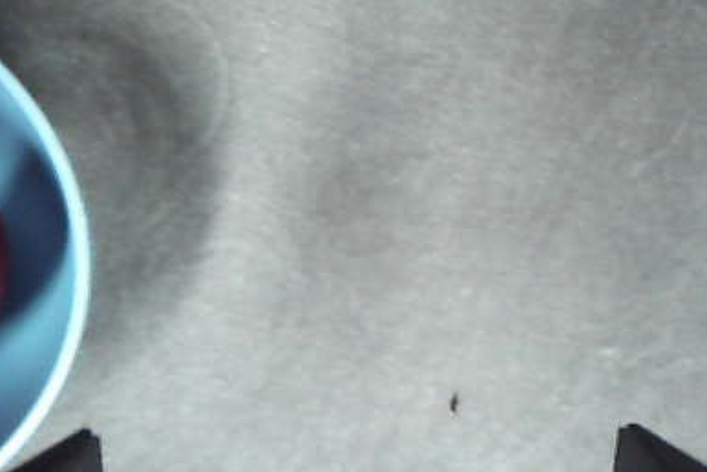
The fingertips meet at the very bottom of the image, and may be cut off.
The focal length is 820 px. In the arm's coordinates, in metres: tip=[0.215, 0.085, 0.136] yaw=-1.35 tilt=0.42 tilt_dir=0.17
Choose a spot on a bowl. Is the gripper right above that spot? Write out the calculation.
Bowl: pixel (35, 350)
Spot straight below the gripper: (350, 377)
Gap right in the picture ≈ -0.081 m
Gap up in the picture ≈ 0.009 m
Picture right, in the arm's axes = (cos(yaw), sin(yaw)) = (cos(-1.35), sin(-1.35)) = (0.219, -0.976)
Picture up, in the arm's axes = (-sin(yaw), cos(yaw)) = (0.976, 0.219)
Move = gap right * picture right + gap up * picture up = -0.081 * (0.219, -0.976) + 0.009 * (0.976, 0.219) = (-0.009, 0.081) m
Target = tip + move = (0.215, 0.085) + (-0.009, 0.081) = (0.206, 0.166) m
Distance to move = sqrt((-0.009)^2 + 0.081^2) = 0.081 m
Lined up (within 0.02 m)? 0.081 >= 0.02, so no
